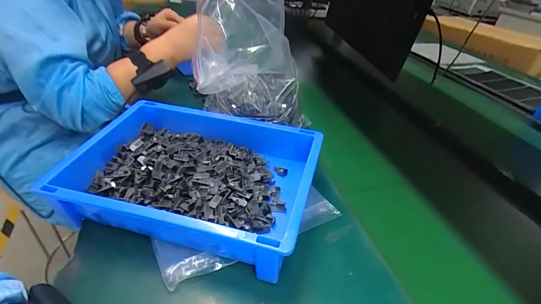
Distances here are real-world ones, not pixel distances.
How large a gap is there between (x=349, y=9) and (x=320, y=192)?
87.0 cm

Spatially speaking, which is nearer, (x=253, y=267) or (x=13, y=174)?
(x=253, y=267)

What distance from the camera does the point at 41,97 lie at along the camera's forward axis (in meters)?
0.510

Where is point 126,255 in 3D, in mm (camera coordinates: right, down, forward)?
(-166, 120, 338)

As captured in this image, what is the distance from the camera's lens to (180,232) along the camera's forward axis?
308 millimetres

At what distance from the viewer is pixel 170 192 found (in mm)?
373

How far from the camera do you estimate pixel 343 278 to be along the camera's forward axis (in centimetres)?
32.8

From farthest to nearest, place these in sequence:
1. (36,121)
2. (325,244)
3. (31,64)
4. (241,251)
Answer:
(36,121)
(31,64)
(325,244)
(241,251)

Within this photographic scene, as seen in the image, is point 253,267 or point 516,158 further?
point 516,158

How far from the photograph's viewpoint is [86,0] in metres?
0.622

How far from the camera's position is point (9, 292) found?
0.243 meters

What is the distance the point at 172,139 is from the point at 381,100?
557mm

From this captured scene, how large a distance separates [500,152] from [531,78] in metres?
0.810

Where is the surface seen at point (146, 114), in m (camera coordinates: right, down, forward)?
(-0.205, -0.061, 0.482)

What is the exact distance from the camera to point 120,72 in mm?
530

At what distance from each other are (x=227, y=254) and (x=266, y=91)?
0.257m

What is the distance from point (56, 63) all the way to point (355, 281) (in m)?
0.568

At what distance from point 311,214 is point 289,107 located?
16.8 centimetres

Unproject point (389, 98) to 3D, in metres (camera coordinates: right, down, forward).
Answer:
(0.307, -0.139, 0.756)

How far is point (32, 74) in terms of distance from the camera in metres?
0.489

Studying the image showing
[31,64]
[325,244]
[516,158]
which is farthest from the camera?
[516,158]

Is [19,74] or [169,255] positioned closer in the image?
[169,255]

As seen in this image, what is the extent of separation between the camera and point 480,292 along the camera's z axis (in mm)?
382
